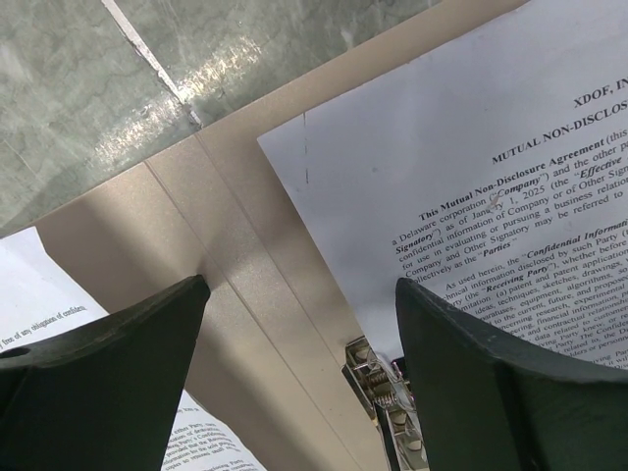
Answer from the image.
Checking: how far is the point at (627, 221) from my camera right now? Answer in centimeters. Roughly is fine. Leave out the unit.
14
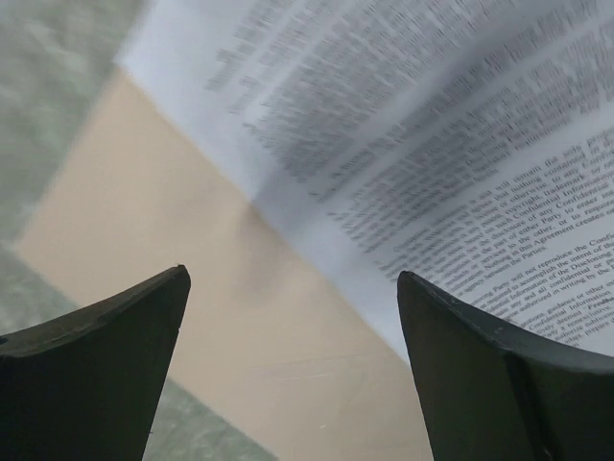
Checking: how far is the point at (217, 185) from my camera right now? Answer in centimeters. Roughly is fine. Leave out the unit.
19
